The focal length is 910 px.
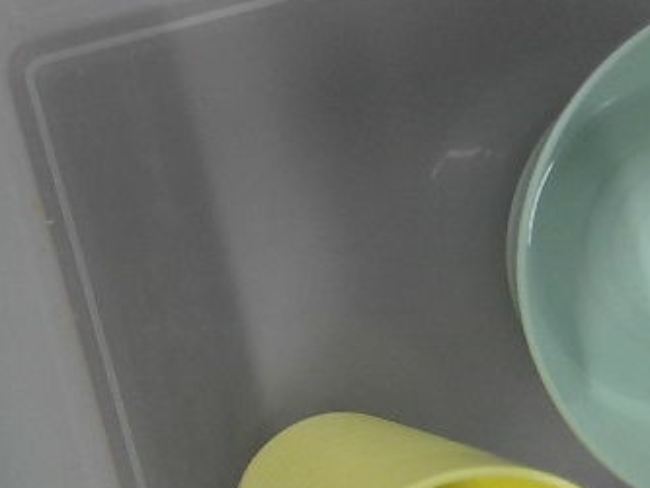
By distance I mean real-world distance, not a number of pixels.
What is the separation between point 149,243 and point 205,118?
1.40 inches

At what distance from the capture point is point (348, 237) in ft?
0.786

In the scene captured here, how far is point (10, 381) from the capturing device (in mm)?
232

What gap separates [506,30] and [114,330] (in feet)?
0.421

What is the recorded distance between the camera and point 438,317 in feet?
0.801

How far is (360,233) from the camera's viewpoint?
240 millimetres

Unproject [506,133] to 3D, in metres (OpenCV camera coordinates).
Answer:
(0.047, -0.029, 0.243)

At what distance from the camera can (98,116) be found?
230mm

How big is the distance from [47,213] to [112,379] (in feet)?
0.153

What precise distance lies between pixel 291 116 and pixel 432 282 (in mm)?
57

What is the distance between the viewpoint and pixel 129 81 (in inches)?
9.06

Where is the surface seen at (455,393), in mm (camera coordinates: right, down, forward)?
(34, 40, 246)

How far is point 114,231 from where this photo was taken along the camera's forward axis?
23.2cm

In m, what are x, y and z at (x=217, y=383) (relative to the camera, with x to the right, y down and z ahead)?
(-0.028, 0.037, 0.238)

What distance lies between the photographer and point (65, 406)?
0.767 ft

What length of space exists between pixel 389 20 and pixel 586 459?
0.421 ft

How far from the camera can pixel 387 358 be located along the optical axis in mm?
243

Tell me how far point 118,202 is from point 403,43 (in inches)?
3.32
